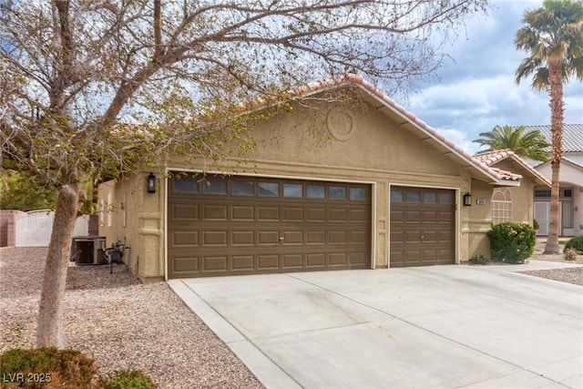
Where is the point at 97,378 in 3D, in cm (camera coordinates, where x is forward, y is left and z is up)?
(355, 177, -168)

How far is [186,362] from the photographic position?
172 inches

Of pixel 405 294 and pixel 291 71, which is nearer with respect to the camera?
pixel 291 71

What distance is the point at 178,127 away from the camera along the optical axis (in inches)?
180

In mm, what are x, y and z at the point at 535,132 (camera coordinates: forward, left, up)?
(24031, -15039, 3823)

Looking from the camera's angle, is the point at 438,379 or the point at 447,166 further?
the point at 447,166

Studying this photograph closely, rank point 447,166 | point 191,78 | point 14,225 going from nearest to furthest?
1. point 191,78
2. point 447,166
3. point 14,225

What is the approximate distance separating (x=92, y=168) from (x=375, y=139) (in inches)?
329

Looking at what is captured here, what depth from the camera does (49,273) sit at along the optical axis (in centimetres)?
416

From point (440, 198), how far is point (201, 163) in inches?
295

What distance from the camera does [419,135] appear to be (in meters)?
11.3

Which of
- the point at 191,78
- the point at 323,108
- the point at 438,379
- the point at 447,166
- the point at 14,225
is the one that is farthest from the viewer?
the point at 14,225

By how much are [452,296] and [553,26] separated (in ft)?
44.1

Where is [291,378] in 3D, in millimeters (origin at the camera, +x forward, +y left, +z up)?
(4055, -5, -1916)

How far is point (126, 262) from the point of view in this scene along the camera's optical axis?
423 inches

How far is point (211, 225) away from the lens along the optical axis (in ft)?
29.6

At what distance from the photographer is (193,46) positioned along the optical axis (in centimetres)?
472

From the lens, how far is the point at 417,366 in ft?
14.5

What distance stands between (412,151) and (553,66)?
8.88 m

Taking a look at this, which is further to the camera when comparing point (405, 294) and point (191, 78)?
point (405, 294)

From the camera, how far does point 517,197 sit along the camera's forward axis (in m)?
17.3

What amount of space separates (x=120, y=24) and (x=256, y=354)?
13.5 feet

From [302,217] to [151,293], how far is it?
4130mm
